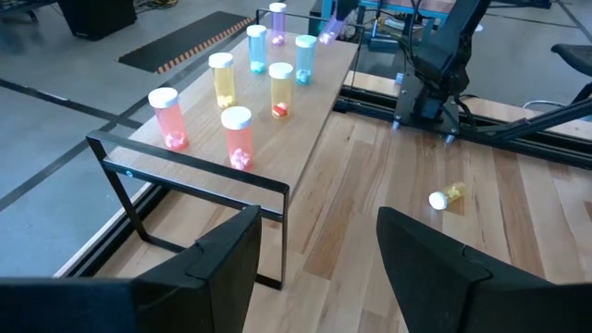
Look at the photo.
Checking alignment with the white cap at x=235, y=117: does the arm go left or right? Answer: left
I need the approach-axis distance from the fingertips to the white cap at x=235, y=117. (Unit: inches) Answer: 6.5
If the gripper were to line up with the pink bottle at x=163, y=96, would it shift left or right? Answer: left
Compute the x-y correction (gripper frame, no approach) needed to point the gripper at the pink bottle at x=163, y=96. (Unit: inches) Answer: 5.4 left, 0.9 up
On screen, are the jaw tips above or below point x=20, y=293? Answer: above
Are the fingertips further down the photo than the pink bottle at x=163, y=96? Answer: yes
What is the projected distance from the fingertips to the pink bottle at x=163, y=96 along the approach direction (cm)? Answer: 19.0
